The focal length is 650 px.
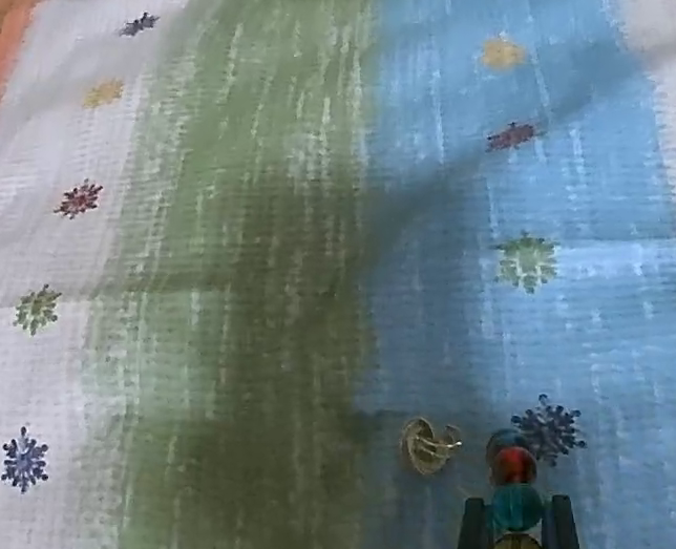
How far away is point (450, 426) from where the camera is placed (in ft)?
0.634

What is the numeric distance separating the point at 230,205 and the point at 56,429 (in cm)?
10.7

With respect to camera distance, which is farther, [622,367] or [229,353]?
[229,353]

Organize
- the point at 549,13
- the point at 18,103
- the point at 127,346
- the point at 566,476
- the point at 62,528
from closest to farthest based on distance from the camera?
1. the point at 566,476
2. the point at 62,528
3. the point at 127,346
4. the point at 549,13
5. the point at 18,103

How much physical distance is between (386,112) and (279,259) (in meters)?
0.078

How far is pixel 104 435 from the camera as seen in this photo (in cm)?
21.3

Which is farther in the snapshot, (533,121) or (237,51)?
(237,51)

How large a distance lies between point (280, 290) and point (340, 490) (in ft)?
0.244

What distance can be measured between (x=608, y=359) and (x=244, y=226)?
14.1 cm

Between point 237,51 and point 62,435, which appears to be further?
point 237,51

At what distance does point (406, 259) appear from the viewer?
0.738ft

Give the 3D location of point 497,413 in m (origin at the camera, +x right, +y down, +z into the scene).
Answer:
(0.049, 0.043, 0.192)

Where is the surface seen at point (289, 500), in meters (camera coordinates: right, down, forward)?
(-0.017, 0.068, 0.191)

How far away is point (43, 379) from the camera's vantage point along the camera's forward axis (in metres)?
0.229

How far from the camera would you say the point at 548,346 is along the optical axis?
19.8 cm

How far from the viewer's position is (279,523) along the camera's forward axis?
18.8 centimetres

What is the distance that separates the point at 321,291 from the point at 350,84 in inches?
3.98

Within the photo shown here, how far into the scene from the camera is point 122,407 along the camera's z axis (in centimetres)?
21.7

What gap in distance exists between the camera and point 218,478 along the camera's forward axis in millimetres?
199

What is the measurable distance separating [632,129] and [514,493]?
177mm

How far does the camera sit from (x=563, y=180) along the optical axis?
227 mm

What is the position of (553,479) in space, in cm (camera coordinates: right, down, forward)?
(6.3, 6.1, 17.8)

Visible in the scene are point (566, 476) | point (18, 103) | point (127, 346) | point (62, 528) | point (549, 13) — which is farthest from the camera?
point (18, 103)
